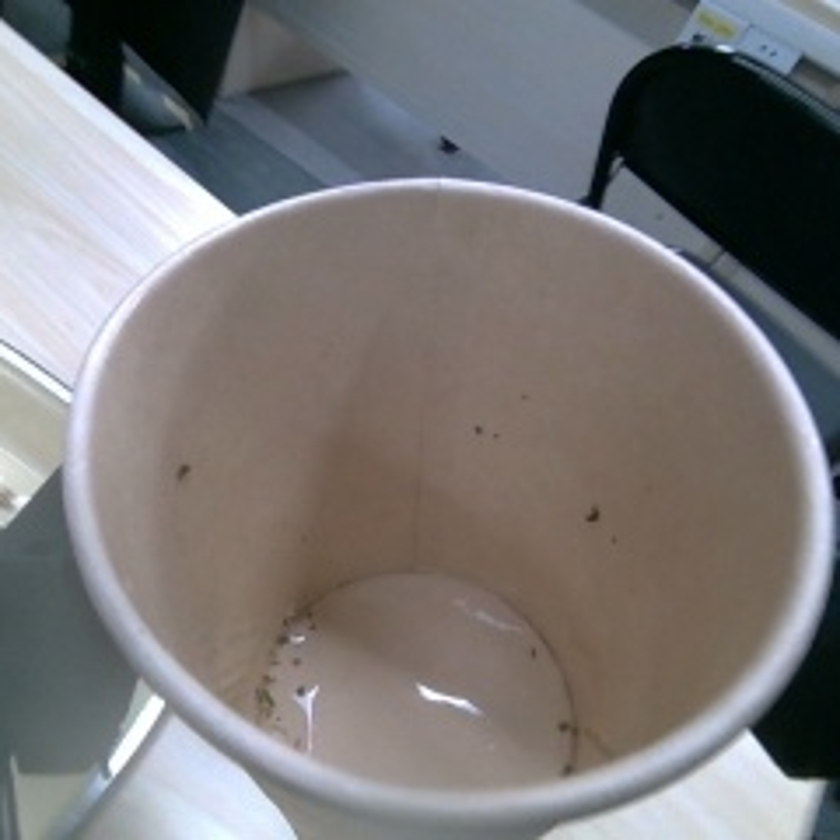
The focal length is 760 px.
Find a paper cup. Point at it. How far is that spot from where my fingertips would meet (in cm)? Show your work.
Where the fingertips would meet: pixel (398, 462), depth: about 11.2 cm
Paper cup: pixel (456, 509), depth: about 14.8 cm
Forward = object depth - fingertip depth = 14.8 - 11.2 = 3.6 cm
Right of the fingertips: about 1.4 cm
Down from the fingertips: about 1.1 cm
Straight-line distance = sqrt(forward^2 + right^2 + down^2) = sqrt(3.6^2 + 1.4^2 + 1.1^2) = 4.0 cm
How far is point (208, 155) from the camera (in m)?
1.720
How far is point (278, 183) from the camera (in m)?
1.729
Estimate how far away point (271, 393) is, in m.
0.110
